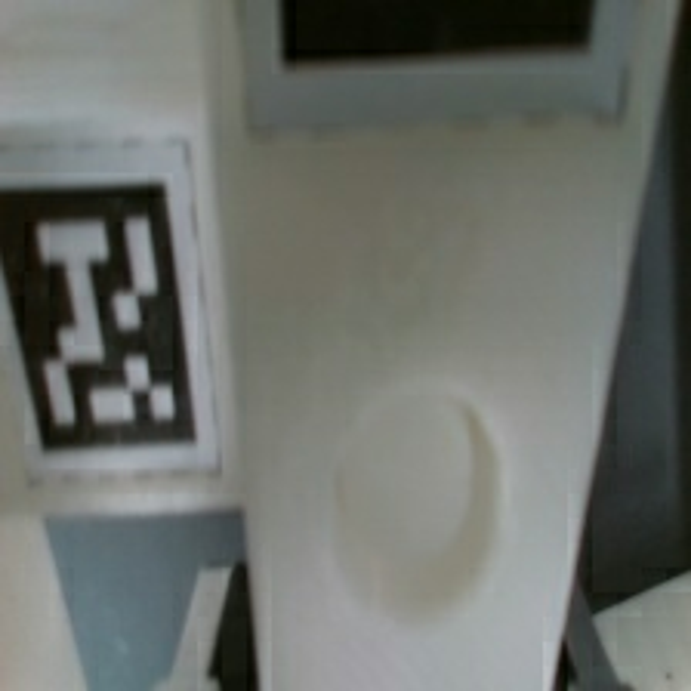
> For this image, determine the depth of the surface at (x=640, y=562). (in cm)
Close to 21.1 cm.
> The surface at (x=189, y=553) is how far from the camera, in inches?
Looks like 8.1 in.
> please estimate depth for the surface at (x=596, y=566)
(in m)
Somewhere near 0.211 m.
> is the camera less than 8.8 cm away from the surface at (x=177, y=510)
no
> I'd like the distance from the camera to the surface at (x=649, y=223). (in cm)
Maybe 16.5 cm.
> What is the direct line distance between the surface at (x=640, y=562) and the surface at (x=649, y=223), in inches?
Straight line: 3.6 in.
